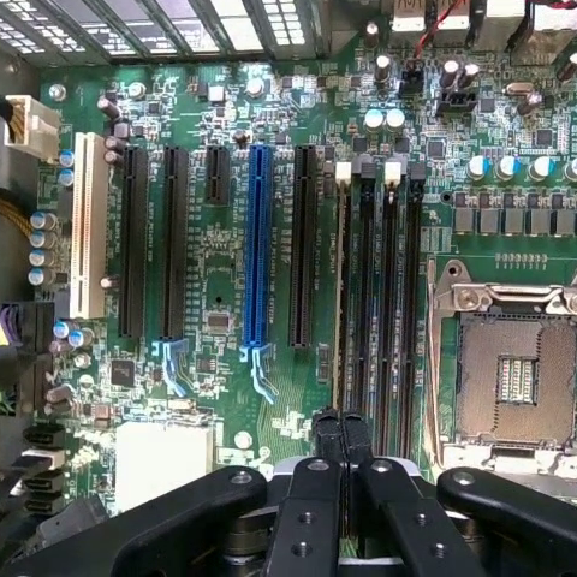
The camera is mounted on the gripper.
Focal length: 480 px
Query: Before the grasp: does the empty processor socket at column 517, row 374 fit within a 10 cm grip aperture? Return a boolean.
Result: true
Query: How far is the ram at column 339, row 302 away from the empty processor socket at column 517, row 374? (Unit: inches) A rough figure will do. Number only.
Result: 3
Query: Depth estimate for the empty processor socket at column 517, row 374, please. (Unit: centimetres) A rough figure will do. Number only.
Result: 21
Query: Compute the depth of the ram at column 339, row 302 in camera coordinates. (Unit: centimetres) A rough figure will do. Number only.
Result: 21
